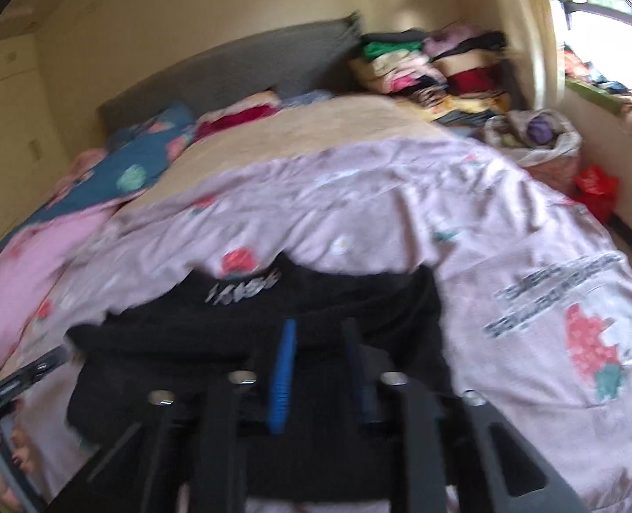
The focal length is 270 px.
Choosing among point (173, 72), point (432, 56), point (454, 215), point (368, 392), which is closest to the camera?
point (368, 392)

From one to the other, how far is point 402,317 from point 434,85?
1.482 meters

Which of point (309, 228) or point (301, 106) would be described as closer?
point (309, 228)

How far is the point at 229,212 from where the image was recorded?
0.495 m

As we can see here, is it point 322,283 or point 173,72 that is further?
point 173,72

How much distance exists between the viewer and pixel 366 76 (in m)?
1.393

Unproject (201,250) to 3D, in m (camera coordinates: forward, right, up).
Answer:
(0.408, -0.185, 0.010)

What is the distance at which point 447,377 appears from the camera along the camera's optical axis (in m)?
0.175

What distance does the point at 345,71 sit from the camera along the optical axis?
153.0 cm

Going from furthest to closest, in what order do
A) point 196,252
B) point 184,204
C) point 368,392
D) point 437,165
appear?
point 184,204 → point 437,165 → point 196,252 → point 368,392

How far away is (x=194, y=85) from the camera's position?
59.35 inches

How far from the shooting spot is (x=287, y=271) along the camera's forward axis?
0.309 metres

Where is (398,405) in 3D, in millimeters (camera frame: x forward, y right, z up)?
(64, 23, -42)

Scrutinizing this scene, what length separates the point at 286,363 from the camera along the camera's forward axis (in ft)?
0.278

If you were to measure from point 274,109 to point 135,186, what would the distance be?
0.953 m

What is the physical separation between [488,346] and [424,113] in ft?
4.478

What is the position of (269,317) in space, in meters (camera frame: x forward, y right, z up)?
(0.268, -0.047, -0.062)

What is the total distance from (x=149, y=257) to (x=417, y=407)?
504 mm

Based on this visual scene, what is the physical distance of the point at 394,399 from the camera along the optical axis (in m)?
0.068

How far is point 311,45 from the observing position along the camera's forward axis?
1.438 meters

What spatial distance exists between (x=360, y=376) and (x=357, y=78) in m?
1.954

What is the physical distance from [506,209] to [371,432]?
40.2 cm

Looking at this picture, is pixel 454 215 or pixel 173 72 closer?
pixel 454 215
